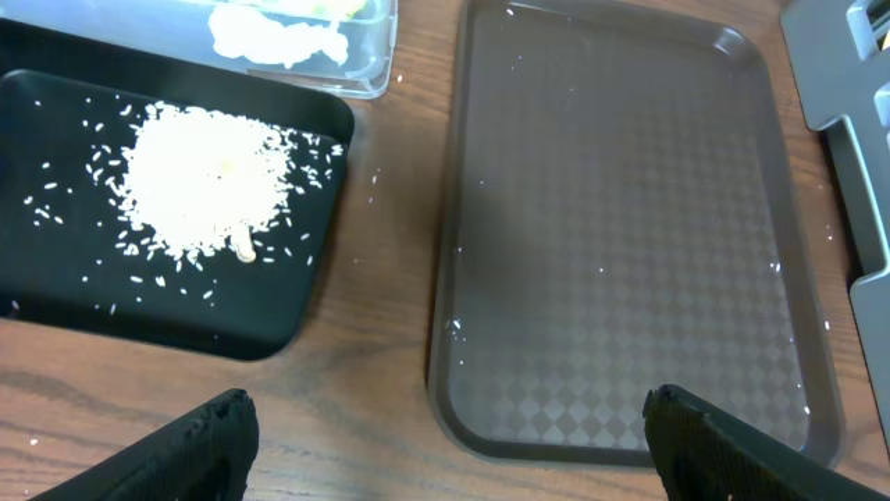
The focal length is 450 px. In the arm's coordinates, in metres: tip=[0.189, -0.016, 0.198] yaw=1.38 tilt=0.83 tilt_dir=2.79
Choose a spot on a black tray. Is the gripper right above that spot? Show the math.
Black tray: at (60, 68)
Spot straight below the gripper: (390, 418)
Error right in the picture: about -0.249 m
Error up in the picture: about 0.233 m
Picture right, in the arm's axes = (cos(yaw), sin(yaw)) = (cos(1.38), sin(1.38)) = (0.190, 0.982)
Picture up, in the arm's axes = (-sin(yaw), cos(yaw)) = (-0.982, 0.190)
Move = error right * picture right + error up * picture up = -0.249 * (0.190, 0.982) + 0.233 * (-0.982, 0.190) = (-0.276, -0.200) m
Goal = tip + move = (0.189, -0.016) + (-0.276, -0.200) = (-0.087, -0.216) m
Distance to move = sqrt((-0.276)^2 + (-0.200)^2) = 0.341 m
Lined up (within 0.02 m)? 0.341 >= 0.02, so no
